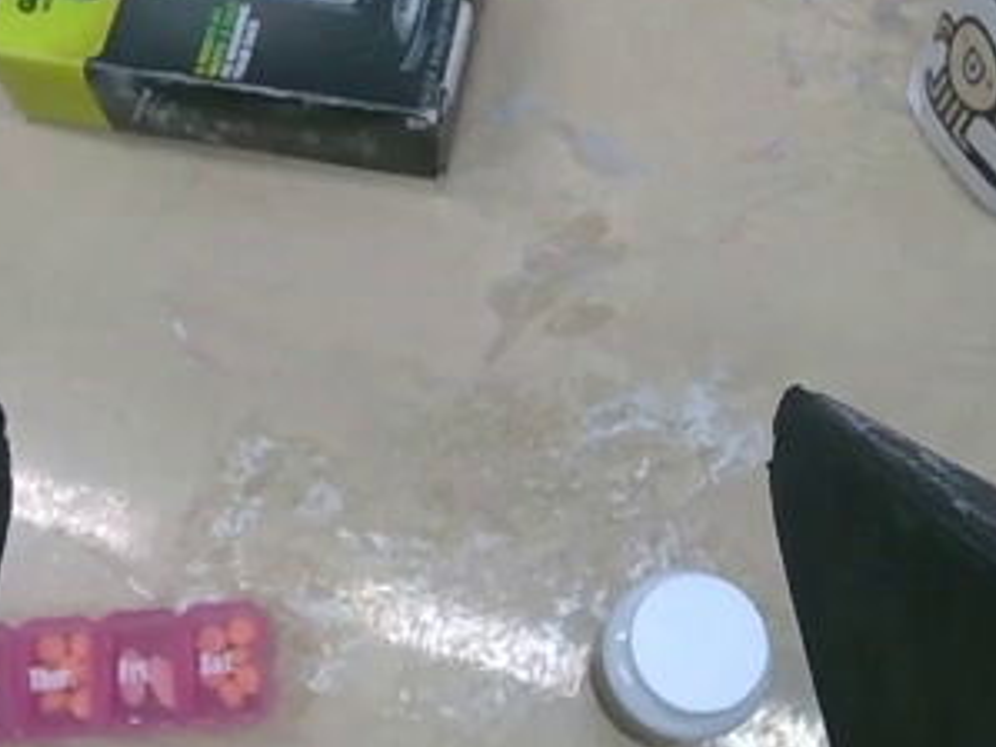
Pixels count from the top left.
the cap seen at <687, 645> est. width	5 cm
less depth (the pink pill organiser seen at <131, 668> vs the cap seen at <687, 645>)	The cap
